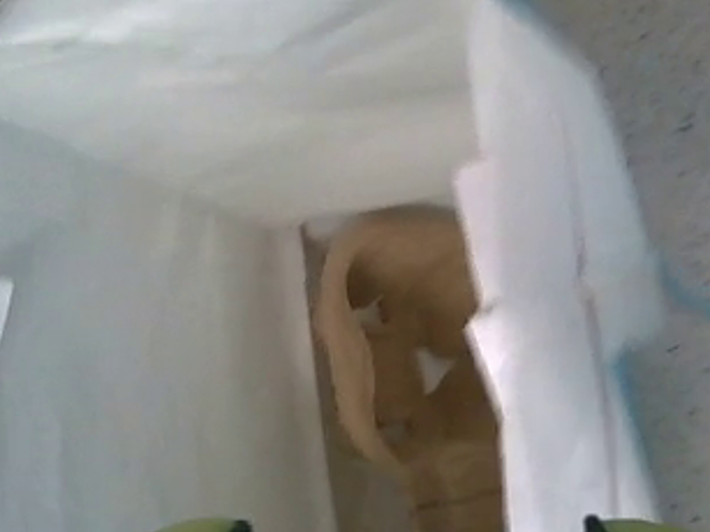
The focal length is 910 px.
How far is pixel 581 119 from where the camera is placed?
0.511 feet

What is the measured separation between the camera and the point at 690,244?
37.2cm

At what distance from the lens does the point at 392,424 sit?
0.377m

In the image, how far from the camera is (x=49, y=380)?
21.9cm

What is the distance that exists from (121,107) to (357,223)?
0.174m

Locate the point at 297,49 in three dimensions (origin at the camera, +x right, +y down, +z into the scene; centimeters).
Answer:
(-1.2, -4.6, 19.0)

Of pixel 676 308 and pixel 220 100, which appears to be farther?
pixel 676 308

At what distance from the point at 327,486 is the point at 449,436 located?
56 mm

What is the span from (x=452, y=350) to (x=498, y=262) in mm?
216

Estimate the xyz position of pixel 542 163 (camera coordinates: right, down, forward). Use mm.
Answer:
(34, -18, 161)

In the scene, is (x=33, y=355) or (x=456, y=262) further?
(x=456, y=262)

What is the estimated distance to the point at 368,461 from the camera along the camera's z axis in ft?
1.242

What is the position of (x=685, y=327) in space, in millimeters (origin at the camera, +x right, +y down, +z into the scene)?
(137, 25, 368)

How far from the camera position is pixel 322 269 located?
38.7 cm

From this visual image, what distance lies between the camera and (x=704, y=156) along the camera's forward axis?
37.5cm

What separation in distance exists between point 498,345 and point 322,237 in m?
0.220

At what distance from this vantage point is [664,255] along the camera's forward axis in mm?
375

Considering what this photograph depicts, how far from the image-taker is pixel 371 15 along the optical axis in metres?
0.176

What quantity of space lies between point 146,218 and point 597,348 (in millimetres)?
144

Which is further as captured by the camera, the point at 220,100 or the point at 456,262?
the point at 456,262

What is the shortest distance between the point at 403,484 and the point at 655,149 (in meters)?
0.177
